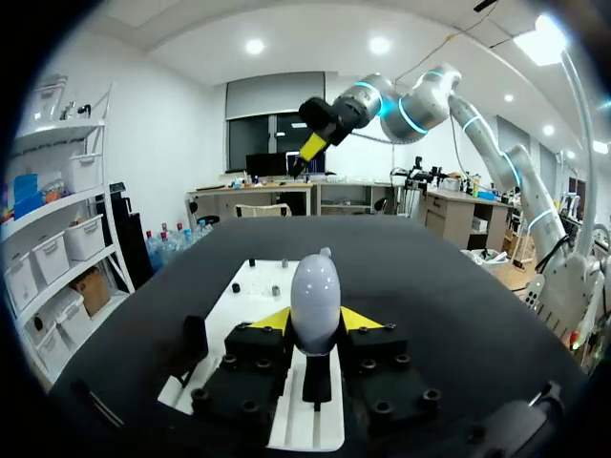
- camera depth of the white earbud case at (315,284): 0.093 meters
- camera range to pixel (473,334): 0.164 meters
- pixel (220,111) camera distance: 2.574 meters
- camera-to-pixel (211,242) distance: 0.467 meters
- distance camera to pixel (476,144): 0.465 meters
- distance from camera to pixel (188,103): 1.949 meters
